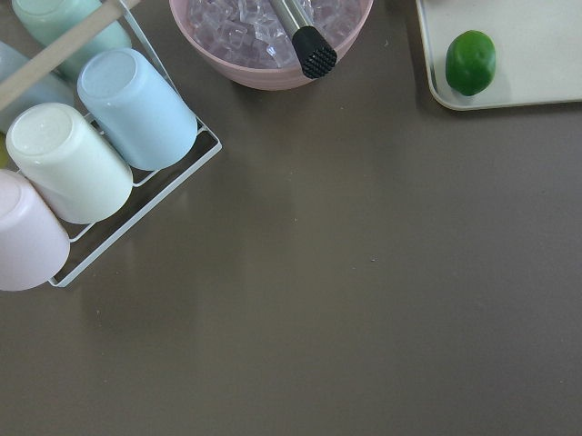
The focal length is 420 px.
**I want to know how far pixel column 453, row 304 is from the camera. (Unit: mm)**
Depth: 426 mm.

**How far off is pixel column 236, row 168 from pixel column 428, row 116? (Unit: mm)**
approx 221 mm

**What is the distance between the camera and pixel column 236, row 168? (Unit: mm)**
Pixel column 236, row 168 sits about 465 mm away.

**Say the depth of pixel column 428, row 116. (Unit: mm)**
472 mm from the camera.

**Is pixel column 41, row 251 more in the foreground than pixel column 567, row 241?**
Yes

